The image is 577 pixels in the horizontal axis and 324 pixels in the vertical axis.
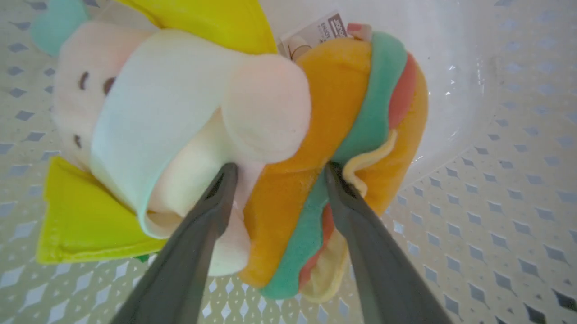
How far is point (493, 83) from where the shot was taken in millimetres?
129

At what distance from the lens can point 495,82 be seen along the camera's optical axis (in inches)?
5.06

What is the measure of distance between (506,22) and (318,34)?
0.103 meters

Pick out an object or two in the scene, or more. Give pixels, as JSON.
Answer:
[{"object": "pale doll", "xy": [148, 103]}]

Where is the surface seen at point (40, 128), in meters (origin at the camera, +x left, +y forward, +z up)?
(0.136, 0.115, 0.016)

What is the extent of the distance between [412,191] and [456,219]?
0.032 metres

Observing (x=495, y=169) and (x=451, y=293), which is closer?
(x=451, y=293)

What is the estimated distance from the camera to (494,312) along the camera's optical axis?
3.37 inches

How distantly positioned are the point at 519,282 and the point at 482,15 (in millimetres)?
140

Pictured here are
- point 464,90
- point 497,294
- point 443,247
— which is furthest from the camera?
point 464,90

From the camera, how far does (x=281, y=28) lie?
0.126 m

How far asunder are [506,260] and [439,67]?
0.113m

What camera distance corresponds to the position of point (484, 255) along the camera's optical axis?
0.337 feet

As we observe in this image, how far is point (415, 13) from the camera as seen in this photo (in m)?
0.123

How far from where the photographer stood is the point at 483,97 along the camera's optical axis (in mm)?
136

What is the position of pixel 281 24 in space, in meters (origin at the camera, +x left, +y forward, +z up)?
(0.002, 0.125, 0.077)

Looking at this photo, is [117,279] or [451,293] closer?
[451,293]

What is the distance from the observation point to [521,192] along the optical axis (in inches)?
4.31
